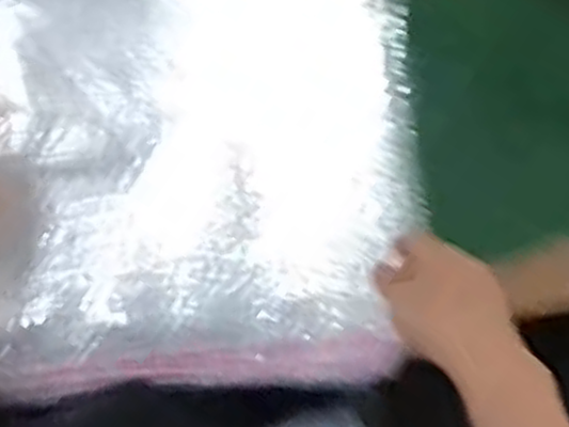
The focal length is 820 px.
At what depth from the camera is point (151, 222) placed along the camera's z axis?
2.094ft

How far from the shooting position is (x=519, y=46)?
0.697 m

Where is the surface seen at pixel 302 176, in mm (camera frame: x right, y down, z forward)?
(14, -29, 642)

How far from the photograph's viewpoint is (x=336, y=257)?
63.0 centimetres

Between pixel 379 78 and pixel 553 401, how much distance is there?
0.292 meters

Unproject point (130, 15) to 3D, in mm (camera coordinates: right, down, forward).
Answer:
(-126, -162, 655)

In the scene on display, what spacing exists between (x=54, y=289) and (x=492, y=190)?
1.123 feet

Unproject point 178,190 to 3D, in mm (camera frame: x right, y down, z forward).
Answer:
(-83, -18, 644)

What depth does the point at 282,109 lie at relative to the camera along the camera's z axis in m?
0.651

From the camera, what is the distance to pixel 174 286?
0.634 metres

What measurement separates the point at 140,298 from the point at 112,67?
0.606 ft

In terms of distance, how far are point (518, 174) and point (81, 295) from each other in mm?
348

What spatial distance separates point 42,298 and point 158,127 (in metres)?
0.158

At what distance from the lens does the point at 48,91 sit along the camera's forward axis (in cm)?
63.2

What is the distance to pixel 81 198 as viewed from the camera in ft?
2.071

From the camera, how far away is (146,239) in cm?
63.6

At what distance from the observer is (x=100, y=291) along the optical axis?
626mm

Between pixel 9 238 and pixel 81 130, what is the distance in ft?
0.326
